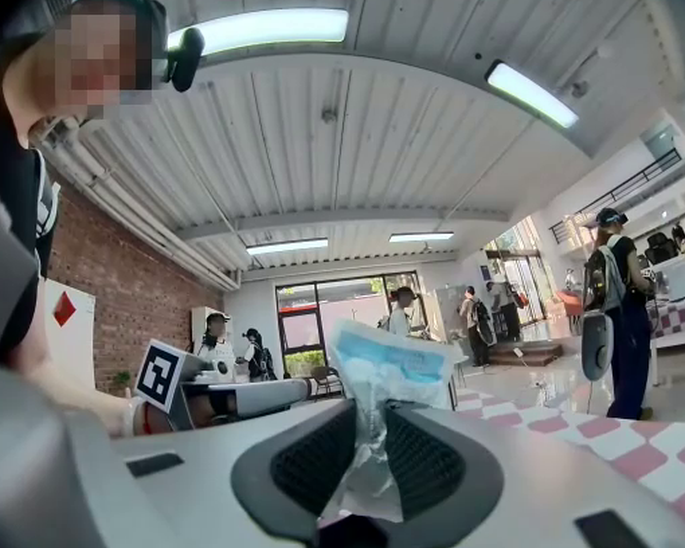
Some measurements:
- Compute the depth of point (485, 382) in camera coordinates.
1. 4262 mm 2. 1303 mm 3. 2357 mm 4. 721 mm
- 3
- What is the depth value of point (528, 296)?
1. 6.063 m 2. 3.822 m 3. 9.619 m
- 2
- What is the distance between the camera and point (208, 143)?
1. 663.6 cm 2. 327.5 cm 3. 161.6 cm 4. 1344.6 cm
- 3
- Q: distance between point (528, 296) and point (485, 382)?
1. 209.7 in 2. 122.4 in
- 2
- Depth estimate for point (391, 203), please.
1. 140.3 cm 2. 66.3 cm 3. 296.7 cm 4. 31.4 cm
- 3
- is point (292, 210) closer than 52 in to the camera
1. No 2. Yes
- 1
